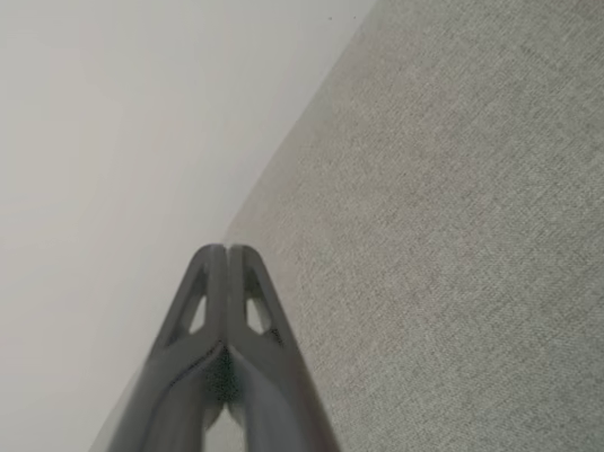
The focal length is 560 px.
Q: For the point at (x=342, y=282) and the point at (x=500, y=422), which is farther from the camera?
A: The point at (x=342, y=282)
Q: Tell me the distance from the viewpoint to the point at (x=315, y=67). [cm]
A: 63.7 centimetres
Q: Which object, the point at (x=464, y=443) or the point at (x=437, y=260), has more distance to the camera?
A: The point at (x=437, y=260)
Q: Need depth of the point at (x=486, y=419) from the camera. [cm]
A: 19.4 centimetres
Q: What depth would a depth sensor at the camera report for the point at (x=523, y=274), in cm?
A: 20.0 centimetres
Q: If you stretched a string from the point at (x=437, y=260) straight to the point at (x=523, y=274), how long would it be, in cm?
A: 3.9 centimetres
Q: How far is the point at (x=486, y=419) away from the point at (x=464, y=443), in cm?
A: 1.2 centimetres
